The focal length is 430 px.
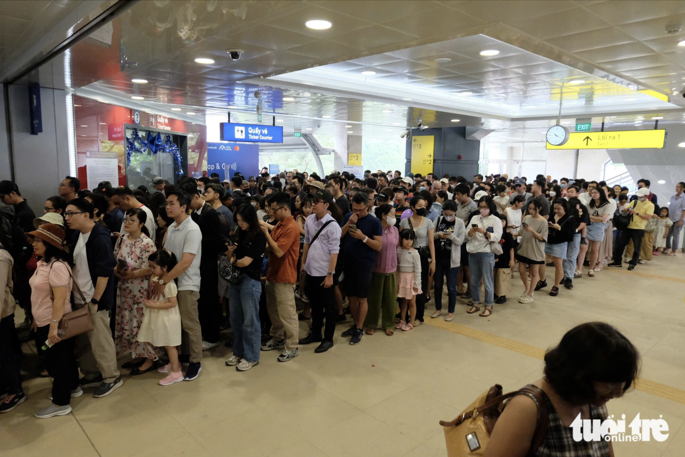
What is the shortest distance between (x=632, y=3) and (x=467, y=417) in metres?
3.94

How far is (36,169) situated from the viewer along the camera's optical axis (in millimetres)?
7531

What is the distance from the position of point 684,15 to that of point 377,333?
4393 mm

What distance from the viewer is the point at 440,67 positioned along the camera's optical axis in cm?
744

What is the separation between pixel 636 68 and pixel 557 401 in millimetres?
6525

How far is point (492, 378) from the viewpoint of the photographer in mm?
4059

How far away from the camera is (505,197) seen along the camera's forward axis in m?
8.34

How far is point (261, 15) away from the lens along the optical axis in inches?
157

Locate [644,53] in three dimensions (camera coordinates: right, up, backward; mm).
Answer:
(3785, 2192, -5422)

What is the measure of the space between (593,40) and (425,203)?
2.59 meters

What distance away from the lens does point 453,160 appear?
48.2 ft

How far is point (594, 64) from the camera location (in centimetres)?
598

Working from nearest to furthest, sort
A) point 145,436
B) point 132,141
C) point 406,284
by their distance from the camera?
point 145,436, point 406,284, point 132,141

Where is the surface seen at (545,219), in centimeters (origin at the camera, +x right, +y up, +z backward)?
(293, 12, -623)

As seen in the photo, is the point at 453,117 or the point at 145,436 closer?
the point at 145,436

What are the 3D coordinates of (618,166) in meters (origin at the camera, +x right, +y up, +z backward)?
(12.10, 2.71, -18.91)

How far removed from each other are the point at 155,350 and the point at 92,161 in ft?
19.5

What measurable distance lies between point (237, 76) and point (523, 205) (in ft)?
16.8

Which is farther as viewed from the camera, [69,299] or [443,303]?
[443,303]

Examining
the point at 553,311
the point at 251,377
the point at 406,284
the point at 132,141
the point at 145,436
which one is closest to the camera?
the point at 145,436

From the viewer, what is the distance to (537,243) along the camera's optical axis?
20.8 feet

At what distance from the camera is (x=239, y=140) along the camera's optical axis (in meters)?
10.4

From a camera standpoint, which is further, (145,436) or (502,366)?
(502,366)
